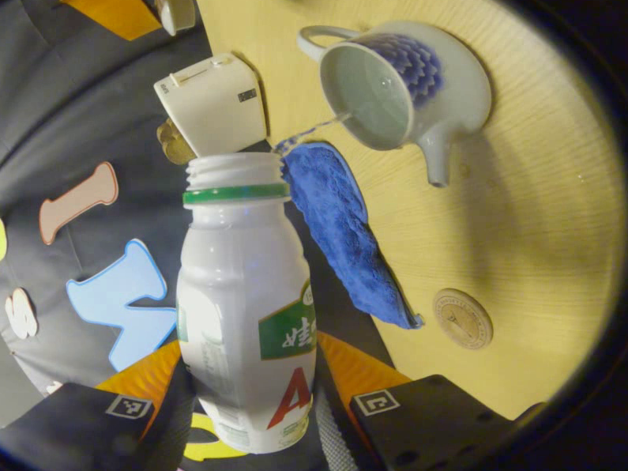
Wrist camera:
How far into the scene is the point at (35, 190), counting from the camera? Depth: 45.3 cm.
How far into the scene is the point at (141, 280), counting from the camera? Depth: 49.8 cm.
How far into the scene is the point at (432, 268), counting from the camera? Depth: 28.7 cm.
